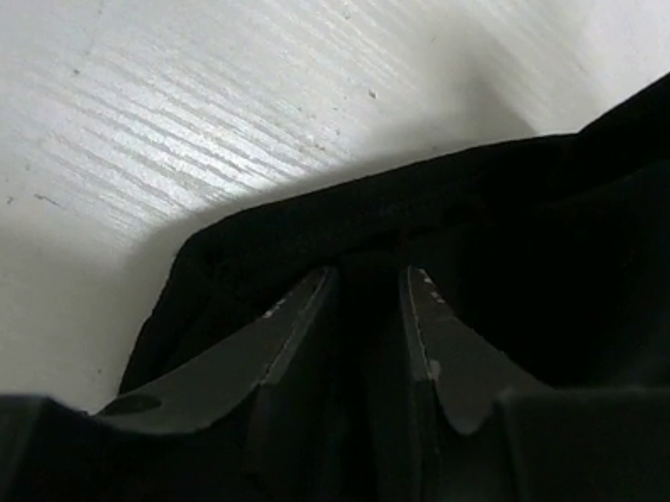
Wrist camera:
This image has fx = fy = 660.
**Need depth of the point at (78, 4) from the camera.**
Approximately 12.0 cm

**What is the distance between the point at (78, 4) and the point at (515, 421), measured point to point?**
Approximately 11.4 cm

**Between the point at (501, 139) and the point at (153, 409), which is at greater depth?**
The point at (501, 139)

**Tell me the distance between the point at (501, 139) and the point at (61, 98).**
Approximately 11.1 cm

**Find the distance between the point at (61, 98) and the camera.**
Approximately 12.2 cm

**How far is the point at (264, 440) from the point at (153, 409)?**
Approximately 1.7 cm

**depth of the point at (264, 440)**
Approximately 8.6 cm

